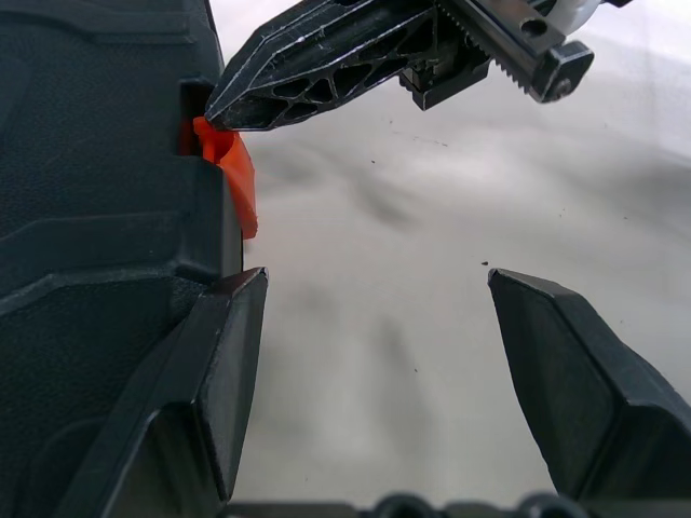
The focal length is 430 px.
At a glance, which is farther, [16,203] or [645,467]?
[16,203]

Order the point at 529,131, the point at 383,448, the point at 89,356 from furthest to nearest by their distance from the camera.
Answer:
the point at 529,131, the point at 383,448, the point at 89,356

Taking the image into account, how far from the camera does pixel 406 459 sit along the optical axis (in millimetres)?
131

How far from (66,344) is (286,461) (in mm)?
70

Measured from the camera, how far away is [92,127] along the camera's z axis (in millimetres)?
120

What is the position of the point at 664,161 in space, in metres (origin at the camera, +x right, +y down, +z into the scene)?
(0.188, -0.059, 0.247)

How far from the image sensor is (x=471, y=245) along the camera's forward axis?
0.186 metres

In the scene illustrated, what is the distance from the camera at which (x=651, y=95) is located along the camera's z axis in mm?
289

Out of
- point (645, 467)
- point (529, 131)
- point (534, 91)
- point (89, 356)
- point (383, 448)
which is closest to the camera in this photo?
point (645, 467)

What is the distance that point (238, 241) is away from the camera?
137 millimetres

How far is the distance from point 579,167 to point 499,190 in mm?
58

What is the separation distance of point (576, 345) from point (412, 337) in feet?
0.293

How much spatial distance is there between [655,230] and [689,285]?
0.032 meters

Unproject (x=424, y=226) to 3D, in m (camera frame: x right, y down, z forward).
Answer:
(0.036, -0.016, 0.188)

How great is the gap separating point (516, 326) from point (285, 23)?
10.6 cm

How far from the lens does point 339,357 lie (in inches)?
5.78

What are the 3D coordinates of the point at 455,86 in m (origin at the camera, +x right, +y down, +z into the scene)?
(0.039, -0.062, 0.150)

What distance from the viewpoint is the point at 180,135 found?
0.407 ft

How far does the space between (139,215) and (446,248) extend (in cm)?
12.3

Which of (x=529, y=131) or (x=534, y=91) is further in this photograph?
(x=529, y=131)

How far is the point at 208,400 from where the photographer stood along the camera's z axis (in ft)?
0.202

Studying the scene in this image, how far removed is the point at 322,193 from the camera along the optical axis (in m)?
0.189

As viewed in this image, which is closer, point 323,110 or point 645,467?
point 645,467
